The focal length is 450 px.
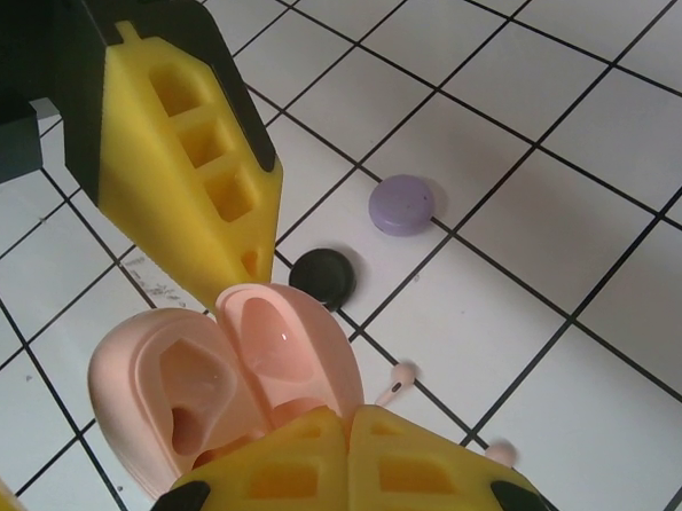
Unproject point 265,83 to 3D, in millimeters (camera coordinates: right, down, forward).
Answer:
(-74, -168, 443)

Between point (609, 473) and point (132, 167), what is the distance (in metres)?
0.295

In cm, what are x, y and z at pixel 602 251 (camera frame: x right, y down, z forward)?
(18.0, -0.3, 31.1)

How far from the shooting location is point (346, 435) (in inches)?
3.05

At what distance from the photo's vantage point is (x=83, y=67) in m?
0.093

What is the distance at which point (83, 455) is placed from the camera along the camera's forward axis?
32.3 cm

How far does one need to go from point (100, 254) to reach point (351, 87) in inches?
10.66

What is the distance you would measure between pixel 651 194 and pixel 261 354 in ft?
1.105

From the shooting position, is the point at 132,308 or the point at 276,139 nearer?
the point at 132,308

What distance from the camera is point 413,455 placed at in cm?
7.0

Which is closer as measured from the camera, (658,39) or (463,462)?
(463,462)

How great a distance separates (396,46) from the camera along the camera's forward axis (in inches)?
16.88

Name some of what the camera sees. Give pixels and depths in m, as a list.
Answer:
- round black case (321, 276): 0.325 m
- lilac case (401, 205): 0.334 m

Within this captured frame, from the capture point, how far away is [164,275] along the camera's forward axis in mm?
373

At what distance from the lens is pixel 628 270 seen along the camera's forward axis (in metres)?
0.303

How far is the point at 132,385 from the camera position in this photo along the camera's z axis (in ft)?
0.255

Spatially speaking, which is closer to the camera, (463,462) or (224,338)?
(463,462)

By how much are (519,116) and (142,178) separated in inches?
13.62
